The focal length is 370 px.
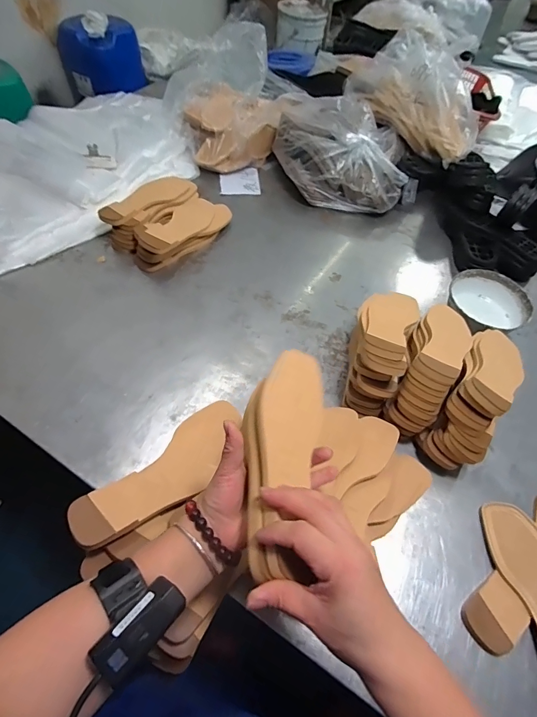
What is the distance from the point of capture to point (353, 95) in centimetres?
101.3

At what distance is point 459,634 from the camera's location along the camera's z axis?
1.542 feet

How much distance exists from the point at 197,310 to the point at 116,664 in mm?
555

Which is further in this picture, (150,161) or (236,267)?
(150,161)

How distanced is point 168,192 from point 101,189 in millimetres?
161

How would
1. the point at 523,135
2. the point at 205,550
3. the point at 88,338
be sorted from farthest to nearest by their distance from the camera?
the point at 523,135 → the point at 88,338 → the point at 205,550

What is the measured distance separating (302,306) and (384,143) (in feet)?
1.633

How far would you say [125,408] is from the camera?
2.024ft

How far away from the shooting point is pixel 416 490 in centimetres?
54.0

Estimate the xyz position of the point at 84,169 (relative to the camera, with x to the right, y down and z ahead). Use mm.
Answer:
(-431, -442, 876)

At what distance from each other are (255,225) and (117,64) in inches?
53.06

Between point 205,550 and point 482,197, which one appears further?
point 482,197

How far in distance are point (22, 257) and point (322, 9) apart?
2.035 metres

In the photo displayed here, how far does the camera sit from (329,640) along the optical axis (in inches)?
10.62

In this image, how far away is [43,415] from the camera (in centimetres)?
60.7

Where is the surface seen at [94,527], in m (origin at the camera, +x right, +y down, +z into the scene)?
(-0.195, 0.189, 0.419)

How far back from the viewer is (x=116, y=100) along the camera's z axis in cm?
111.7

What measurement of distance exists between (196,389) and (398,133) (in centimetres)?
84.1

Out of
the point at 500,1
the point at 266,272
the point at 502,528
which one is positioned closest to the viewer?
the point at 502,528

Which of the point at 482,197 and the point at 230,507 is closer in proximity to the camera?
the point at 230,507

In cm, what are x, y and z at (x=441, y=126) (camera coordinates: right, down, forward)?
(42.3, -56.6, 91.2)

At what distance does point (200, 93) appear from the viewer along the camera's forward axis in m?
0.957

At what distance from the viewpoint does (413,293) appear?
2.542 ft
